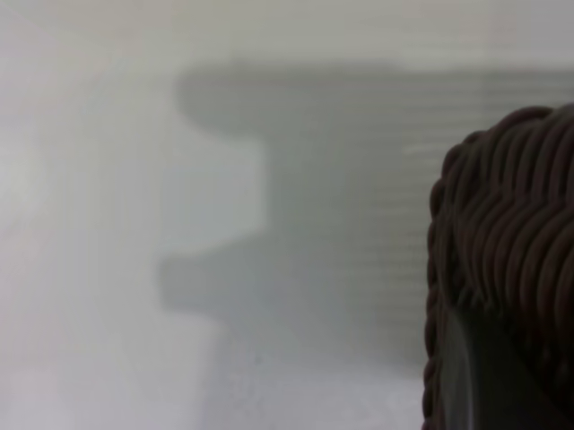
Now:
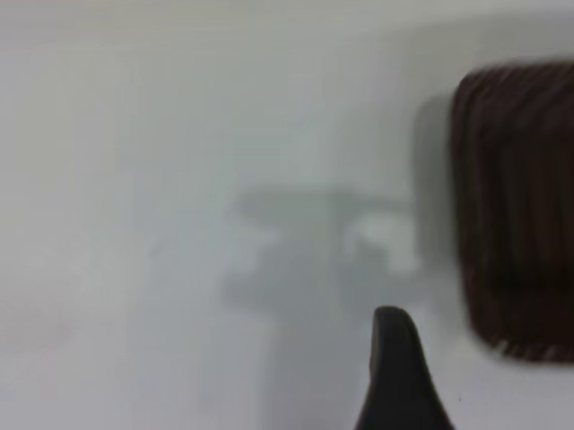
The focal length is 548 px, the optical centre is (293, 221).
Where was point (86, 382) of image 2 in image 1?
out of view
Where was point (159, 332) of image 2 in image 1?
out of view
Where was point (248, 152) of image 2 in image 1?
[76, 159]
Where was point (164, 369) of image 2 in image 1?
out of view
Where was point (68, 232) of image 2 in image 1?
out of view
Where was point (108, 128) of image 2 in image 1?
out of view
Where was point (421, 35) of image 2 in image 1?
out of view
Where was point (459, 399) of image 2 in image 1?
out of view
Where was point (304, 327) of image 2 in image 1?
out of view
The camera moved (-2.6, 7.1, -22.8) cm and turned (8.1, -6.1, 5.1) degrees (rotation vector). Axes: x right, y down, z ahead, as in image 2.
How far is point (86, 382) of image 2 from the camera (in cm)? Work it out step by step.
Match in image 1: out of view, so can't triangulate
Estimated depth ≈ 46.5 cm
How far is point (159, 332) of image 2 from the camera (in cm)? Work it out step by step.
Match in image 1: out of view, so can't triangulate
Estimated depth ≈ 46.1 cm
